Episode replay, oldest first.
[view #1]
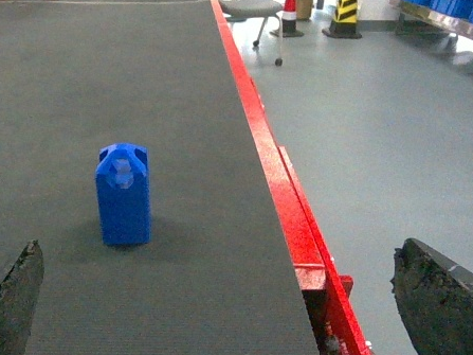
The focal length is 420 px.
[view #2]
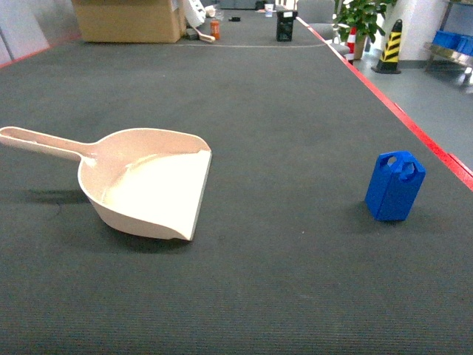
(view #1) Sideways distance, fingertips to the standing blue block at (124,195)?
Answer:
Should be 5.7cm left.
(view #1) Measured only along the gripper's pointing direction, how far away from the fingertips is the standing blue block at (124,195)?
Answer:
23.0cm ahead.
